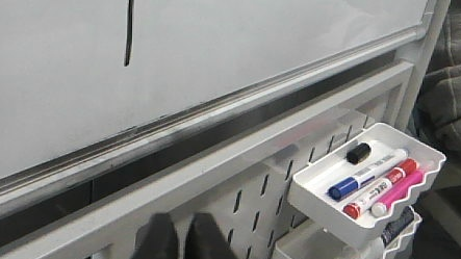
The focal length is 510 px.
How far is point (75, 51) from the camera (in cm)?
23.3
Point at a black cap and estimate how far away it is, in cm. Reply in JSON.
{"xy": [360, 153], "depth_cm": 57.5}
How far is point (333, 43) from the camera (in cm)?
42.7
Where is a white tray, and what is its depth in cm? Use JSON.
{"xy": [311, 182], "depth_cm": 52.2}
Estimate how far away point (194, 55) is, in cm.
29.6
